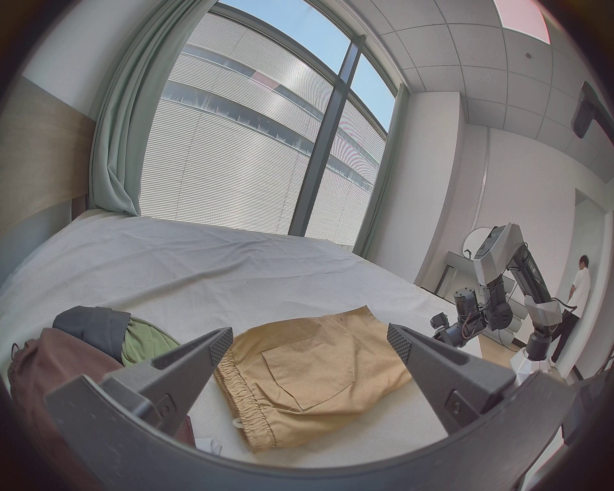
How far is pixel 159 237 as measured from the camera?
1.829 ft

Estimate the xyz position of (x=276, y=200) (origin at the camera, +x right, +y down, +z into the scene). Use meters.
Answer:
(-0.263, -0.389, 1.388)

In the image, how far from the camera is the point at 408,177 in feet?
5.973

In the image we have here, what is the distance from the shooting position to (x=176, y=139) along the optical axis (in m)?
0.721

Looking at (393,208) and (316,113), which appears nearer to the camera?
(316,113)

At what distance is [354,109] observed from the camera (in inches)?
60.35

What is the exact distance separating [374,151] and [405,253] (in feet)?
4.526

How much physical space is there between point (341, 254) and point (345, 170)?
97.9 cm

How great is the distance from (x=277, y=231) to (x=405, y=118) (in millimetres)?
2399

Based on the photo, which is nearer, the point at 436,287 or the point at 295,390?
the point at 295,390

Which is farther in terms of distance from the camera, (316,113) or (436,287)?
(436,287)

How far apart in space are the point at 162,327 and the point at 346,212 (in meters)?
1.915

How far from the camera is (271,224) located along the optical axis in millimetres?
1444

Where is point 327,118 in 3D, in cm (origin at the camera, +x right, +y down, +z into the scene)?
(20.1, -122.1, 134.9)

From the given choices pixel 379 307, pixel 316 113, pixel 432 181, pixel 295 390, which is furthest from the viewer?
pixel 432 181

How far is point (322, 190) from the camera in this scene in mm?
1593

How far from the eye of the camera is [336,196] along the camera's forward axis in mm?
1739

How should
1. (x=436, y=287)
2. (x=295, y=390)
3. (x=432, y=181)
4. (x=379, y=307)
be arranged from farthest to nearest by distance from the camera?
1. (x=436, y=287)
2. (x=432, y=181)
3. (x=379, y=307)
4. (x=295, y=390)

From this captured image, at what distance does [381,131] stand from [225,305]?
8.753 ft

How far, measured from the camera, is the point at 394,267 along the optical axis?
1.947 meters

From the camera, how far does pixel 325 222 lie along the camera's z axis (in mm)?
1760

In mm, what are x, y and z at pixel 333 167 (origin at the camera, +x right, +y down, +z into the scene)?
(274, -794, 1574)

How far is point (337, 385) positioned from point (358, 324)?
0.222 metres
